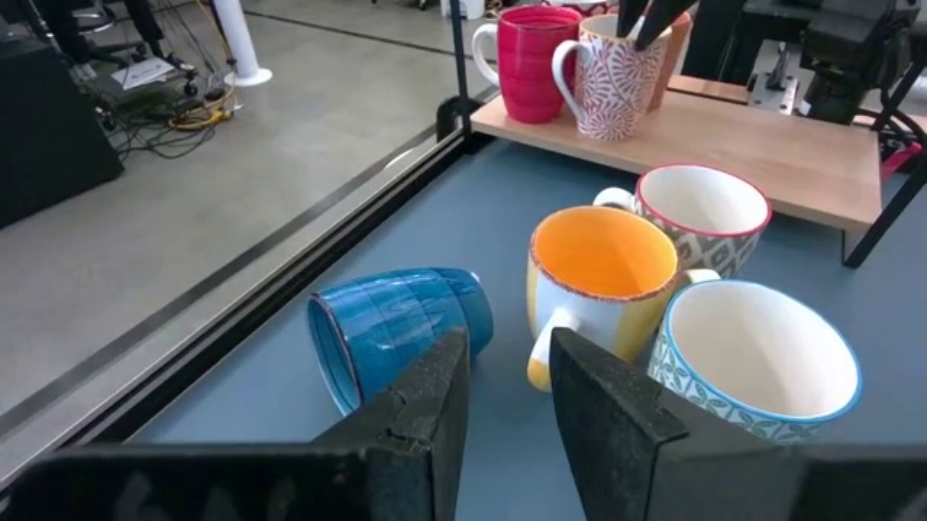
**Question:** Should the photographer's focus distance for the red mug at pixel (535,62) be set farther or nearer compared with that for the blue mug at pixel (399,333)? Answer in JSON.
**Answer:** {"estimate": "farther"}

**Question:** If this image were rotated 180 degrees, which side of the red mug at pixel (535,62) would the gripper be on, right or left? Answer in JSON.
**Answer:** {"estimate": "right"}

